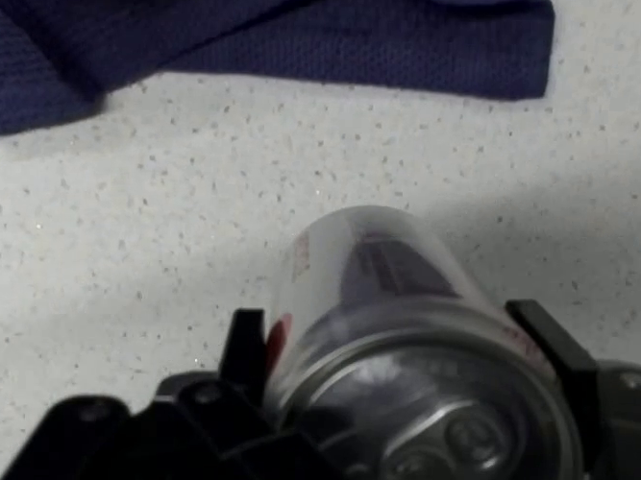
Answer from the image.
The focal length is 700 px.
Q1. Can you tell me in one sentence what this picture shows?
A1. A black gripper holds a silvery drink can over a pale speckled surface, with a dark blue cloth lying at the top.

Q2. How long would a straight line from the spot at pixel (518, 150) to the spot at pixel (630, 313) be, in mm? A rough figure will do. Reply in plain English.
A2. It's about 96 mm.

Q3. Can you tell me whether the can near (379, 265) or the spot at pixel (468, 194) is closer to the camera? Reply in plain English.
A3. Going with the can near (379, 265).

Q4. How far away from the viewer does the spot at pixel (282, 136) sit, in mm? A rough figure will do. Reply in plain English.
A4. 294 mm or so.

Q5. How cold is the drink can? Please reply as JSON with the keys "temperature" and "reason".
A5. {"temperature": null, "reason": "A photo can't show how cold the can is."}

Q6. Please give distance of the can near (379, 265) from the spot at pixel (596, 196). I need it in mm. A rough figure will do. Reply in plain English.
A6. It comes to 194 mm.

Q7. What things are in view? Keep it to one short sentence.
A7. There is a drink can, a dark blue cloth, a black gripper and a speckled pale surface.

